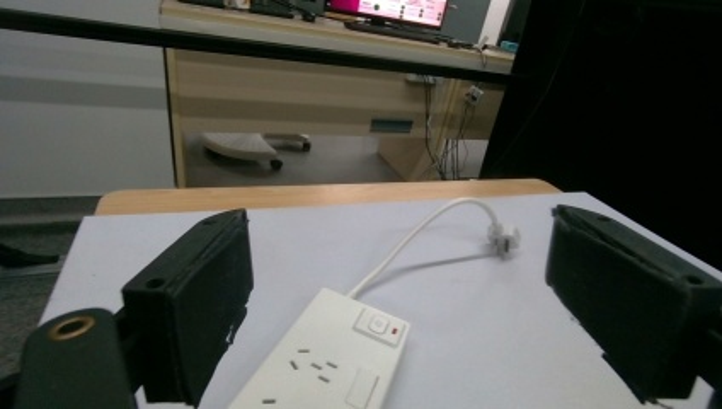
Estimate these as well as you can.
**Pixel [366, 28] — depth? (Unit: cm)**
About 150.4 centimetres.

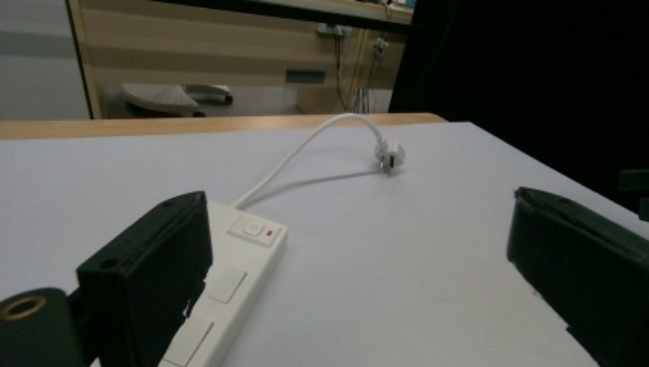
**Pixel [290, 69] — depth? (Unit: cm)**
About 155.6 centimetres.

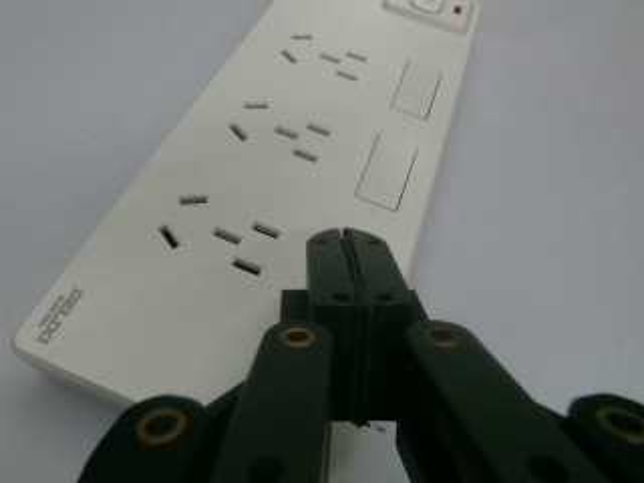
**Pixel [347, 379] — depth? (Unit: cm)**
About 8.2 centimetres.

